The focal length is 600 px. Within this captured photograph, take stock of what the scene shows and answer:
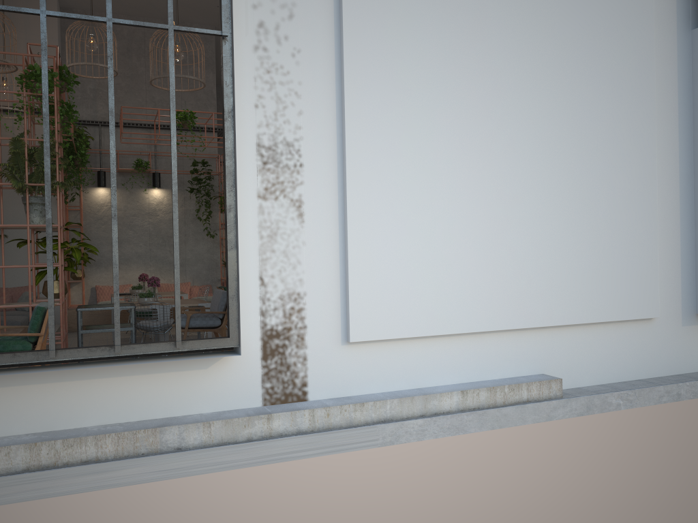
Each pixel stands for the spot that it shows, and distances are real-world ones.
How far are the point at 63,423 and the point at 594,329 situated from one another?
5.42 m

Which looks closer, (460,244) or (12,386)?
(12,386)

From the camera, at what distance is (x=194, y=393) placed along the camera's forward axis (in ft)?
16.9

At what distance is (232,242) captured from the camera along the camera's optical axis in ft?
16.4

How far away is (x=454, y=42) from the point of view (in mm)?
6016

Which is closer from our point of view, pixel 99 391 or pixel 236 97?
pixel 99 391

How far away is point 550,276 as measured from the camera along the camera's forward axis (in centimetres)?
646

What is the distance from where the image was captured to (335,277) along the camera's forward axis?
5.62 m

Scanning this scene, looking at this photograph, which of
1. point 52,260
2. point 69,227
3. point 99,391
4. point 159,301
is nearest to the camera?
point 52,260

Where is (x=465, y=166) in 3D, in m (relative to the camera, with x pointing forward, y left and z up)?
(6.07, -1.17, 0.95)

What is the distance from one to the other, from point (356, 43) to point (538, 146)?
7.38 feet

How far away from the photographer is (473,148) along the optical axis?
6100 mm

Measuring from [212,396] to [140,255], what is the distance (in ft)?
32.8

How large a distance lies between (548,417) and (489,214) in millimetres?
2134

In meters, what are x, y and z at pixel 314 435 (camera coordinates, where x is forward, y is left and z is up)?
(5.18, 0.29, -1.49)

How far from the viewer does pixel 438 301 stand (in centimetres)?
595

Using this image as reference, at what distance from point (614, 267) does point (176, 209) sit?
15.8 ft

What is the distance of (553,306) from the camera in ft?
21.3

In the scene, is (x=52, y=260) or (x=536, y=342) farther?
(x=536, y=342)

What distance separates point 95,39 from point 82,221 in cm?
429

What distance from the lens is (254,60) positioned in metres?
5.33

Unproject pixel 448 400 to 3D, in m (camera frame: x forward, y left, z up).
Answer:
(5.75, -0.95, -1.32)

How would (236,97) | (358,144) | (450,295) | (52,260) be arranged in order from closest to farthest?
(52,260)
(236,97)
(358,144)
(450,295)
